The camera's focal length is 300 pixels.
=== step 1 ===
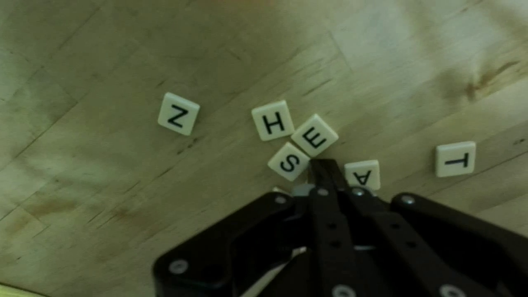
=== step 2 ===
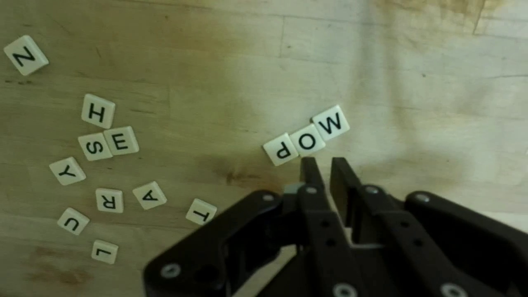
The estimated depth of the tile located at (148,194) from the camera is 9 inches.
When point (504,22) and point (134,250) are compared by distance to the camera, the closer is point (504,22).
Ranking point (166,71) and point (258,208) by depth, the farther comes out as point (166,71).
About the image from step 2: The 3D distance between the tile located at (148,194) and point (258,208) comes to 6 inches.
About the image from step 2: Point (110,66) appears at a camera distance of 7 inches.
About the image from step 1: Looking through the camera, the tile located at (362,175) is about 7 inches away.
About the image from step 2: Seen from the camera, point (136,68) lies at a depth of 7 inches.
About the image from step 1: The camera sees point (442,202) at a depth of 7 inches.
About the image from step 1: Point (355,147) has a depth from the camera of 7 inches.
